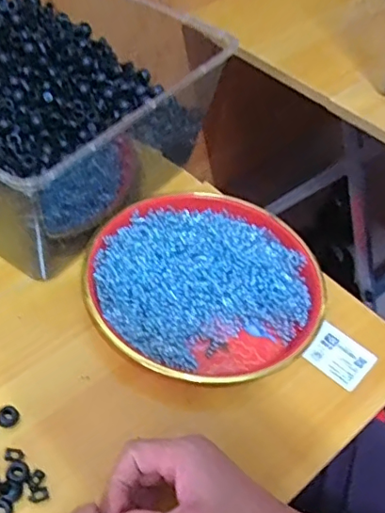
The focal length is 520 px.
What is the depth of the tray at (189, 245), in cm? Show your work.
Edges: (84, 289), (324, 289)
True size: about 23.1 cm
Apparent size = 324 - 84 = 240 px
Distance = focal length * true size / apparent size = 520 * 23.1 / 240 = 50.0 cm
